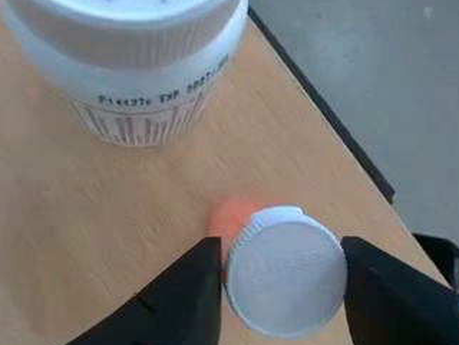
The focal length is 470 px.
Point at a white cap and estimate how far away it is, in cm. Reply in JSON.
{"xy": [287, 262], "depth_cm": 9.9}
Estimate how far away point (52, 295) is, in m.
0.148
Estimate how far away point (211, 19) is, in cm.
7.3
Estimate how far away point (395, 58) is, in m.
1.239
